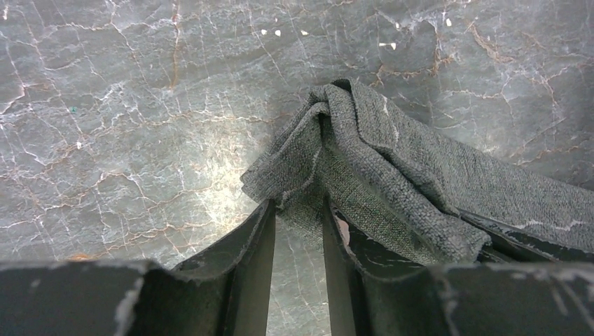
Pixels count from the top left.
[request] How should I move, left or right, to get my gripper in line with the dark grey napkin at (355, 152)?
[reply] right
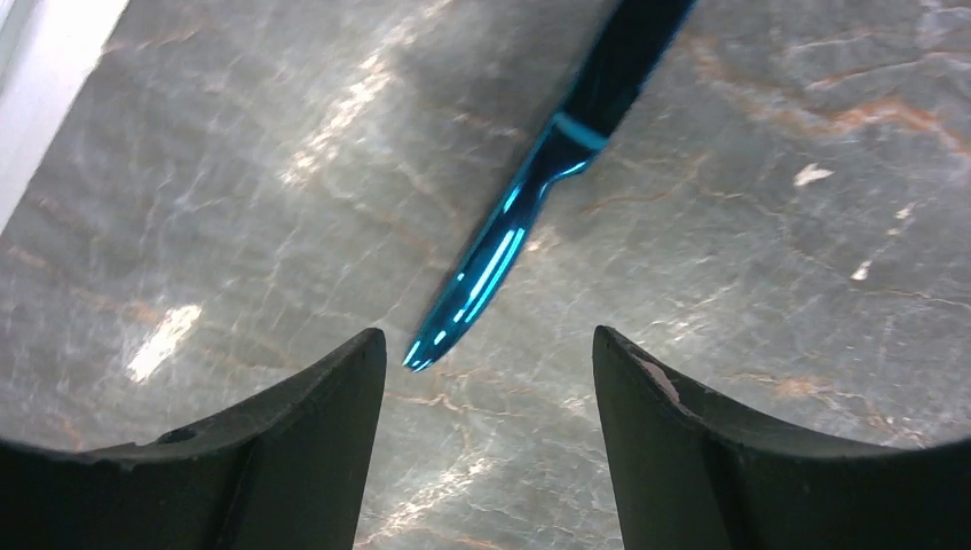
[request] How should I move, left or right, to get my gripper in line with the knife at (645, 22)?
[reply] right
